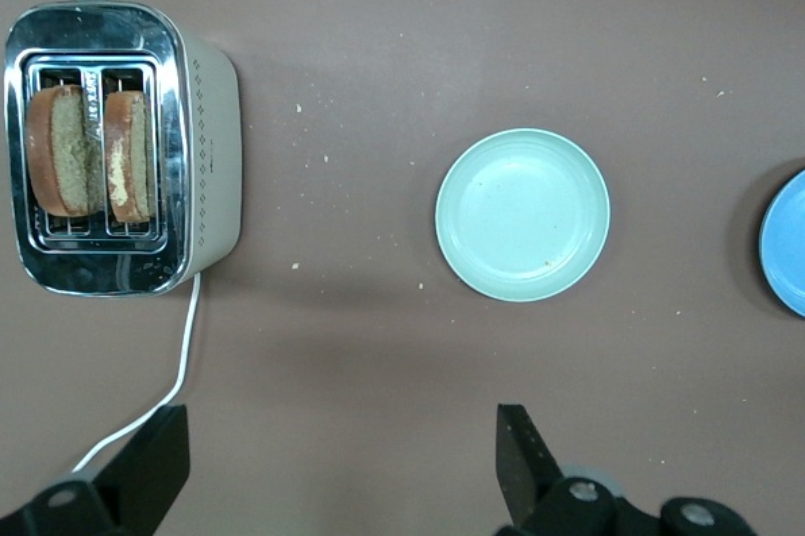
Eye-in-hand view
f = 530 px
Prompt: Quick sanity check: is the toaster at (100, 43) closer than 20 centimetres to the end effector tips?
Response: no

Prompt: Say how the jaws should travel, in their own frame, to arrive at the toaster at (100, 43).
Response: left 21.5 centimetres; up 18.0 centimetres; forward 27.4 centimetres

